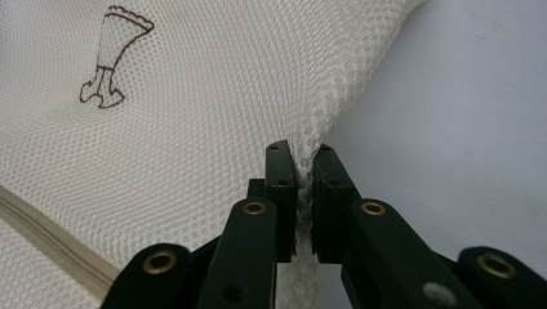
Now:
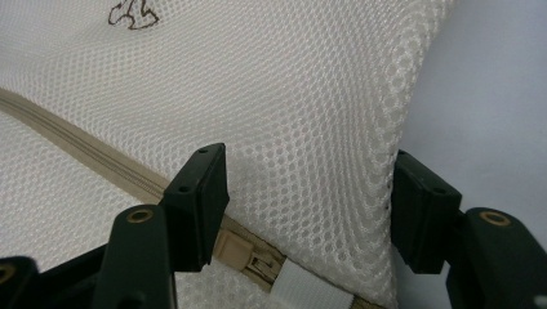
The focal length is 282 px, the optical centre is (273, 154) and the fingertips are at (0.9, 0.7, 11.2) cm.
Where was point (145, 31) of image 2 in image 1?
[112, 110]
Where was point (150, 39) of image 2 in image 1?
[116, 118]
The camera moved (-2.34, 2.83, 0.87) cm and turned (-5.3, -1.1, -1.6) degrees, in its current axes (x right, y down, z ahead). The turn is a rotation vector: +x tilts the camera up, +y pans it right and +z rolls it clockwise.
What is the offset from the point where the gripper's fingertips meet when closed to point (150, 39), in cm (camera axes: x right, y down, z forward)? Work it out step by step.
Match in image 1: (116, 118)
Lens distortion: small
With the camera's turn undone = (116, 118) rotated by (5.3, 1.1, 1.6) degrees = (122, 87)
Parallax in y = 87 - 39 = 48 px
Pixels from centre = 87 - 154 = -67 px
Depth = (focal length * move down - pixels from centre * move ahead) / parallax = (282 * 2.83 - (-67) * 0.87) / 48 = (798.06 - (-58.29)) / 48 = 856.35 / 48 = 17.8 cm
Right of the camera = (x - centre x) * depth / focal length = (150 - 273) * 17.8 / 282 = -7.8 cm
Down from the camera = (y - centre y) * depth / focal length = (39 - 154) * 17.8 / 282 = -7.3 cm
Offset = (right, down, depth) - fingertips = (-7.8, -7.3, 17.8) - (0.9, 0.7, 11.2) = (-8.7, -8.0, 6.6) cm
Would the fingertips close on that exact spot? no
